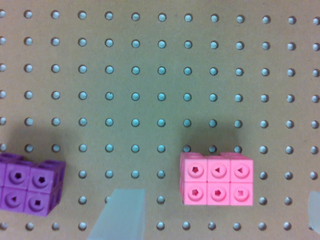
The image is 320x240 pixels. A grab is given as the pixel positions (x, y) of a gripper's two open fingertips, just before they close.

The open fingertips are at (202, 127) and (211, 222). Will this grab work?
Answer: Yes

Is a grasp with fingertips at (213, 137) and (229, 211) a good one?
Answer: Yes

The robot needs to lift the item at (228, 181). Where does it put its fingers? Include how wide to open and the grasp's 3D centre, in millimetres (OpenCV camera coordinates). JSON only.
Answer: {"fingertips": [[211, 141], [211, 207]], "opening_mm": 59, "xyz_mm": [46, 50, 276]}

